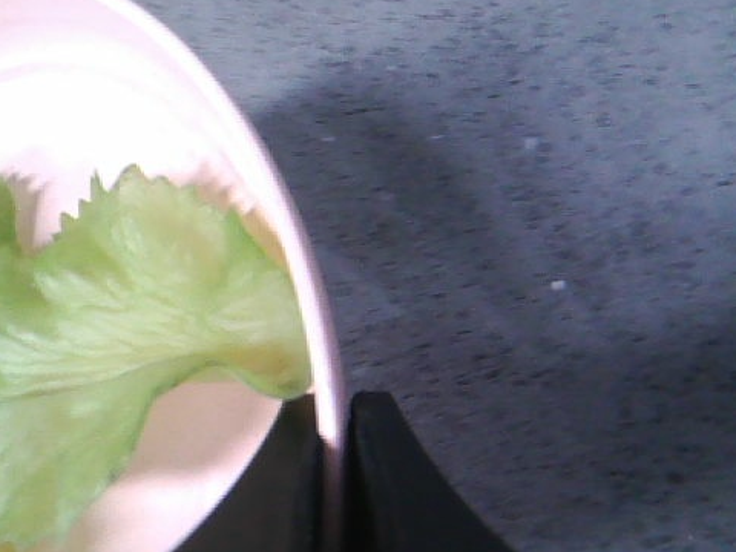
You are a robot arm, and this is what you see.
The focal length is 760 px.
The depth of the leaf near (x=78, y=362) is 0.149 m.
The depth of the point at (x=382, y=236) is 0.256 m.
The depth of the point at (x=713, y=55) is 0.229 m.
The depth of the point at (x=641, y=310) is 0.214 m.
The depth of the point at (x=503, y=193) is 0.243 m.
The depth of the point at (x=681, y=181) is 0.219 m.
